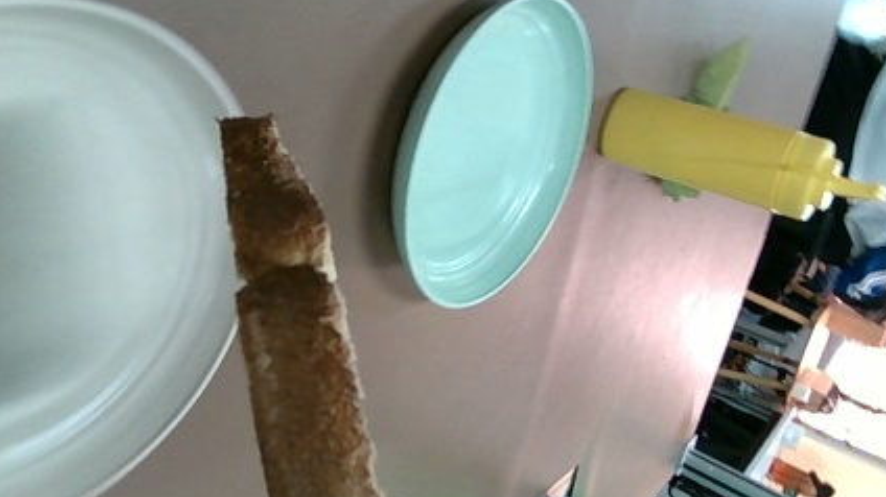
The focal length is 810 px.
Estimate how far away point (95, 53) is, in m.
0.28
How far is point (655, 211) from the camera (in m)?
0.86
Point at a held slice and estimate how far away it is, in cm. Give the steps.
Location: (301, 385)
Edges: (245, 365), (352, 344)
Size in pixels = √((352 - 245)² + (365 - 344)²) = 109 px
Physical size ≈ 1.6 cm
Depth = focal length · physical size / size in pixels = 810 · 1.6 / 109 = 11.9 cm
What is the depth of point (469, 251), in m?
0.54
